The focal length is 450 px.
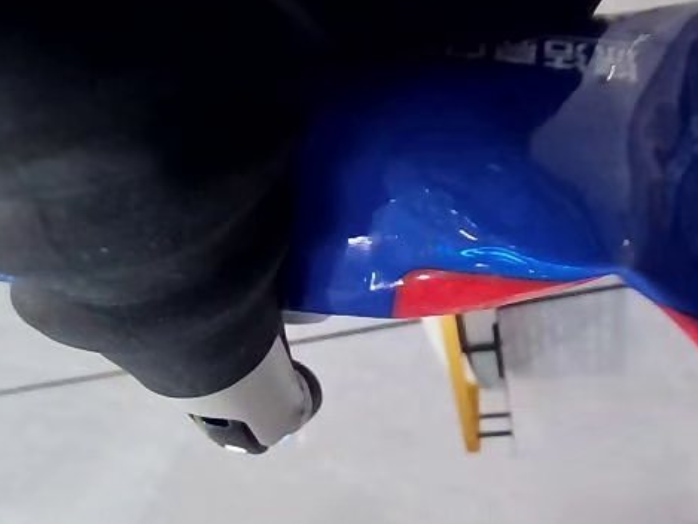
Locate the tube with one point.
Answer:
(521, 219)

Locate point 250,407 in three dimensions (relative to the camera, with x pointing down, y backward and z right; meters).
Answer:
(0.029, -0.087, -0.019)

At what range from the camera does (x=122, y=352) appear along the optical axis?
2.74 inches

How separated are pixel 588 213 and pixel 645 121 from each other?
1.6 centimetres

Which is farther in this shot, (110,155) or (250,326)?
(250,326)

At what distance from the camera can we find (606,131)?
0.219 ft

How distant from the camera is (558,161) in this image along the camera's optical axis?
0.067m

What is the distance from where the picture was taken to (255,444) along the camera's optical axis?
0.096 meters

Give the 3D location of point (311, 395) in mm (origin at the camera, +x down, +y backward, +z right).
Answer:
(34, -112, -9)

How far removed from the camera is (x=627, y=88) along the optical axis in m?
0.067

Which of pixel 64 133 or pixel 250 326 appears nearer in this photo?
pixel 64 133

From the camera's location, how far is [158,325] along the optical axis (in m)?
0.067

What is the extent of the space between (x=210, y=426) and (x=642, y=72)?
0.313 ft

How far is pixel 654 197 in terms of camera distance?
64mm

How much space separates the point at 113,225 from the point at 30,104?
16 mm

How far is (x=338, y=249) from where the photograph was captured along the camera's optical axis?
0.245ft

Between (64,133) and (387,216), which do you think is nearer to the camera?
(64,133)

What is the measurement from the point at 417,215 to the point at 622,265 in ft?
0.101
